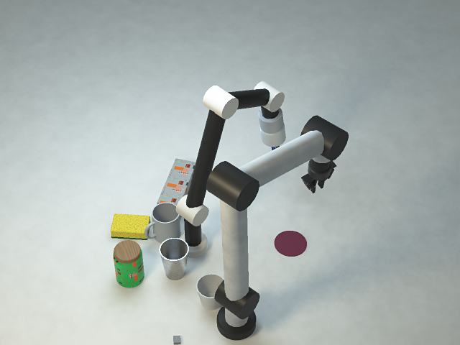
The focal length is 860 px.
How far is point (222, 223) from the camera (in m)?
2.09
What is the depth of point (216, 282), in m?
2.49
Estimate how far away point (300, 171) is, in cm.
288.1
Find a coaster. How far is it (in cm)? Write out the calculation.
Position in the image: (290, 244)
Edge pixels: (274, 243), (306, 243)
Apparent size = 306 − 274 = 32 px
Real size ≈ 10.0 cm
Depth = focal length × real size / apparent size = 860 × 10.0 / 32 = 268.8 cm
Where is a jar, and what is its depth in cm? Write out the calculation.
Position in the image: (129, 264)
Edge pixels: (125, 240), (131, 287)
Apparent size = √((131 − 125)² + (287 − 240)²) = 47 px
Real size ≈ 14.4 cm
Depth = focal length × real size / apparent size = 860 × 14.4 / 47 = 263.5 cm
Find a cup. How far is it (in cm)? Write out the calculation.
Position in the image: (174, 257)
Edge pixels: (174, 238), (174, 279)
Apparent size = 279 − 238 = 41 px
Real size ≈ 12.4 cm
Depth = focal length × real size / apparent size = 860 × 12.4 / 41 = 260.1 cm
